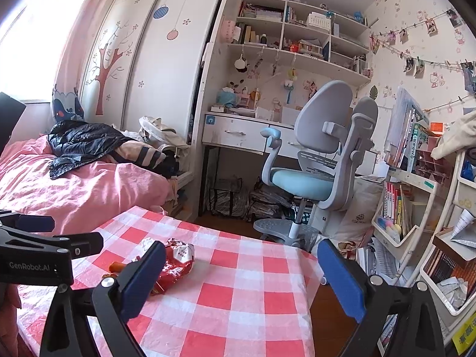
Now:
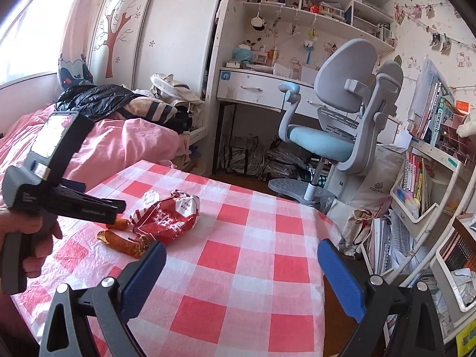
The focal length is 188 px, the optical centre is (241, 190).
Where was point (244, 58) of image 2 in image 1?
[228, 101]
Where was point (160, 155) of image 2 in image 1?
[151, 201]
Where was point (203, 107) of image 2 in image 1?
[189, 152]
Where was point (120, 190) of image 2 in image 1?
[118, 235]
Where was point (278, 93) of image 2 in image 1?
[260, 137]
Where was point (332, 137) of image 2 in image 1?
[313, 178]
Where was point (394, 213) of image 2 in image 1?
[377, 240]
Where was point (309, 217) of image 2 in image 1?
[293, 256]
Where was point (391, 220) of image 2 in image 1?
[374, 247]
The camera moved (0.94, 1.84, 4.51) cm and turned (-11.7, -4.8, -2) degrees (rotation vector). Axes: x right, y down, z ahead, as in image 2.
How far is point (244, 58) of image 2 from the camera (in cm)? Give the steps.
In image 1: (228, 101)
Lens distortion: too large to triangulate
Depth by eye: about 109.4 cm
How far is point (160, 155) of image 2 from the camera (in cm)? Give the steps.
In image 1: (151, 201)
Lens distortion: too large to triangulate
Depth by eye: about 59.2 cm
